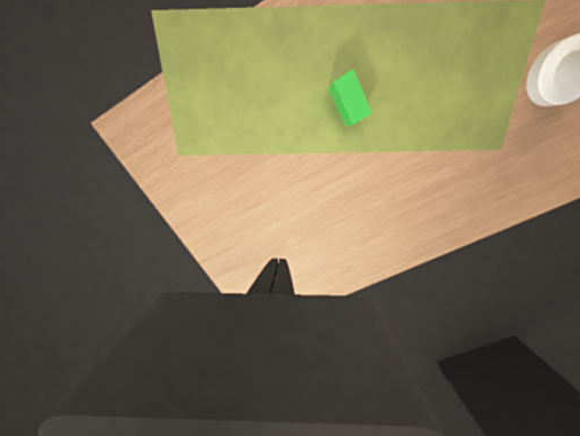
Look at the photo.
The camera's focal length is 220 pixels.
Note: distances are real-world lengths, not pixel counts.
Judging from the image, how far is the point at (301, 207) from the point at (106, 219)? 144.3 cm.
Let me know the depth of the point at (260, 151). 37.7 cm.
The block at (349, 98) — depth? 30.8 cm.
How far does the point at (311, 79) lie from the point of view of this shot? 34.0 cm.
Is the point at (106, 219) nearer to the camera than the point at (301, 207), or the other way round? The point at (301, 207).
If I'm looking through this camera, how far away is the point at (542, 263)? 138.5 cm.
